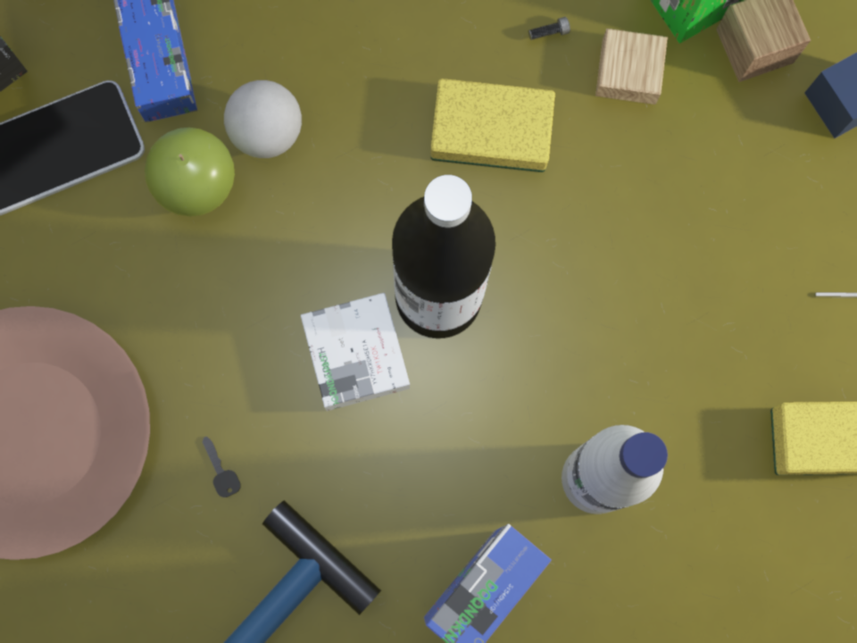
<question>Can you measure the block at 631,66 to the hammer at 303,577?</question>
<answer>Estimated: 52.4 centimeters.</answer>
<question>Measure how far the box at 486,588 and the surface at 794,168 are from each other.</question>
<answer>~49.3 centimeters</answer>
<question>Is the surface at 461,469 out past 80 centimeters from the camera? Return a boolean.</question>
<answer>true</answer>
